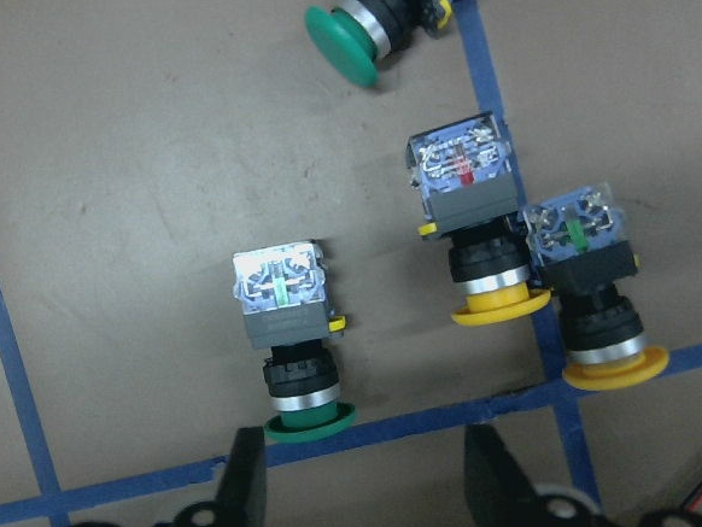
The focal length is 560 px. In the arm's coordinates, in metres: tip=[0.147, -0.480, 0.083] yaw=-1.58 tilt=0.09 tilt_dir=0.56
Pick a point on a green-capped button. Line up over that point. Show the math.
Green-capped button: pixel (341, 40)
Going straight down, the gripper lands at: (359, 375)
Offset right in the image ≈ -0.004 m
Offset up in the image ≈ 0.134 m
Image right, in the arm's axes = (cos(yaw), sin(yaw)) = (cos(-1.58), sin(-1.58)) = (-0.009, -1.000)
Image up, in the arm's axes = (-sin(yaw), cos(yaw)) = (1.000, -0.009)
Move = offset right × image right + offset up × image up = -0.004 × (-0.009, -1.000) + 0.134 × (1.000, -0.009) = (0.134, 0.003) m
Target = tip + move = (0.147, -0.480) + (0.134, 0.003) = (0.281, -0.477) m
Distance to move = √(0.134² + 0.003²) = 0.134 m
Already lined up (within 0.02 m)? 0.134 ≥ 0.02, so no
